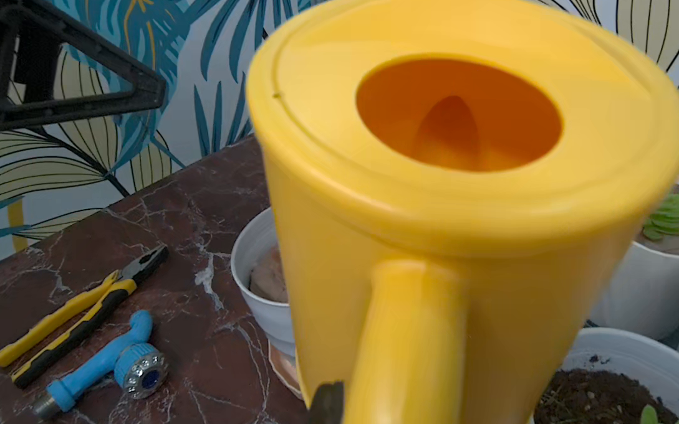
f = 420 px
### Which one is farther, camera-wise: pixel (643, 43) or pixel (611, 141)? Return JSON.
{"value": "pixel (643, 43)"}

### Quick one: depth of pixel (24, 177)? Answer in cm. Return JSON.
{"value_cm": 61.3}

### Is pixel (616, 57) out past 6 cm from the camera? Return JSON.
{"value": true}

